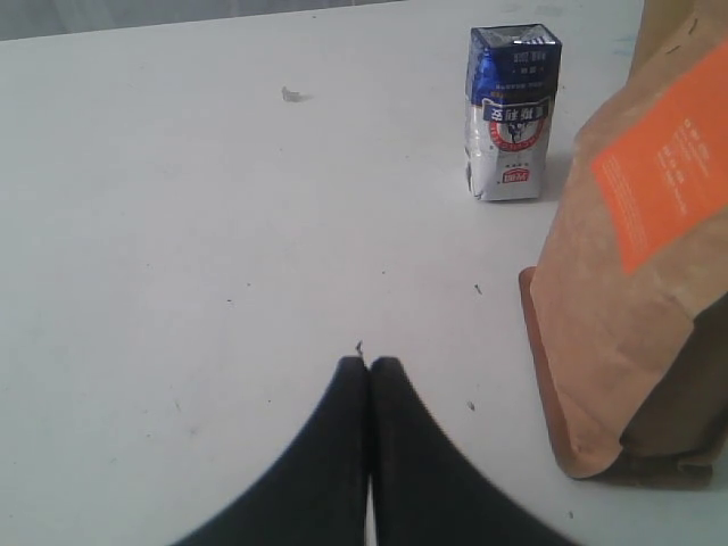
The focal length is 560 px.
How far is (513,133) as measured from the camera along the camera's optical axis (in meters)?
0.328

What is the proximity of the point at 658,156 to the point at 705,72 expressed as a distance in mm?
27

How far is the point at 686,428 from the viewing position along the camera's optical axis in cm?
19.9

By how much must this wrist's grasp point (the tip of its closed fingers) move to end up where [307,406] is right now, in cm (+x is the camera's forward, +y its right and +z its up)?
(13.8, -2.7, -4.1)

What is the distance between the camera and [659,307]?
16.9 centimetres

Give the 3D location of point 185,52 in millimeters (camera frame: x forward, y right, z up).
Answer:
(594, -185, 205)

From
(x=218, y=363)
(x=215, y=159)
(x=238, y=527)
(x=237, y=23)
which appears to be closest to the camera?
(x=238, y=527)

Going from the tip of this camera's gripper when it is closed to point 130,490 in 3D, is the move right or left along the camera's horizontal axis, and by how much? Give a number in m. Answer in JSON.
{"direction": "left", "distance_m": 0.097}

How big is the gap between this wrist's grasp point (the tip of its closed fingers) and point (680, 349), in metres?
0.102

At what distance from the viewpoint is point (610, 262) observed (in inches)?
7.76

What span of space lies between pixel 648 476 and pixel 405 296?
0.455 ft

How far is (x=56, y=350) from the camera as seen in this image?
0.961 ft

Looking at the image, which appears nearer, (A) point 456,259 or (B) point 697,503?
(B) point 697,503

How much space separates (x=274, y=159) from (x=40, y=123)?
0.737ft

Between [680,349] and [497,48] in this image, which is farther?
[497,48]

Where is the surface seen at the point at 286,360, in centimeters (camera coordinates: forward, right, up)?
(28.0, -3.8, -5.6)

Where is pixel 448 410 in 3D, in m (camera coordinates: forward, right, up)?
(0.252, 0.039, -0.073)

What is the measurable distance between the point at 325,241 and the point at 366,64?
10.52 inches

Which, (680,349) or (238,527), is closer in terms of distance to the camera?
(238,527)

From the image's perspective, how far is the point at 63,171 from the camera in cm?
42.7

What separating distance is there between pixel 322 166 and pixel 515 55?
6.50 inches

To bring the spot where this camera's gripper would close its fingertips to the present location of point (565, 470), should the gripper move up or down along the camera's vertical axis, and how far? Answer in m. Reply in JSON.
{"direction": "down", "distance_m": 0.057}

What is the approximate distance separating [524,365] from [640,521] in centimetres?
7.8

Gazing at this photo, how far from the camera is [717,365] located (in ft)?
0.570

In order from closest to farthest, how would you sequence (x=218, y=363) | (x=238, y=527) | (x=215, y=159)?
(x=238, y=527) < (x=218, y=363) < (x=215, y=159)

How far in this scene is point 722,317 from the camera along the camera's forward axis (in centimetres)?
15.7

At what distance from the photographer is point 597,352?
0.676 ft
